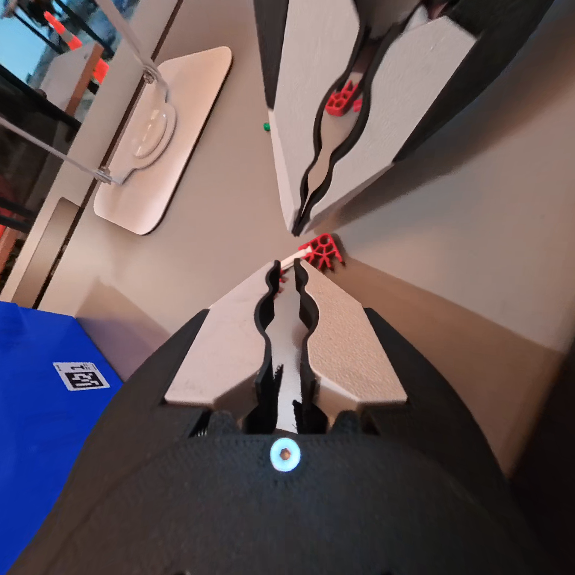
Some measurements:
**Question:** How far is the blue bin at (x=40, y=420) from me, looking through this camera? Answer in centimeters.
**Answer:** 14.5

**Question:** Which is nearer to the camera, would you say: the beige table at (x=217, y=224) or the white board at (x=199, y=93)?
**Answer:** beige table

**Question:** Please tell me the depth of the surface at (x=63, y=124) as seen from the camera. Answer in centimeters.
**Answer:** 101.4

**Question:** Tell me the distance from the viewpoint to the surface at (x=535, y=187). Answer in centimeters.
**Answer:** 11.4

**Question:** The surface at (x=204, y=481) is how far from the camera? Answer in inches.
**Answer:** 1.8

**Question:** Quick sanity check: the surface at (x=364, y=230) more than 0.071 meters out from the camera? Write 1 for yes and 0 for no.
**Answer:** 1

